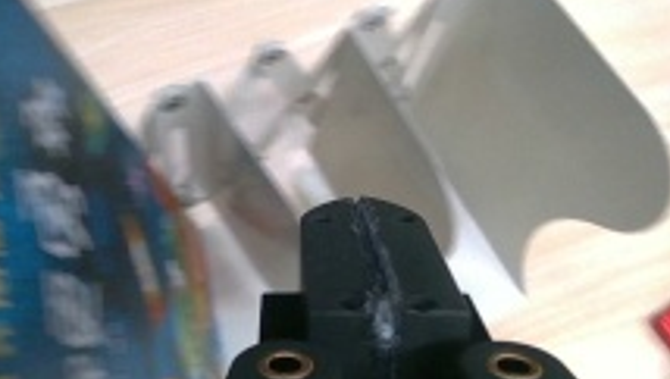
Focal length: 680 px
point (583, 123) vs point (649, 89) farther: point (649, 89)
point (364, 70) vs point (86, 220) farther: point (364, 70)
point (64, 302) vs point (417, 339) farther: point (64, 302)
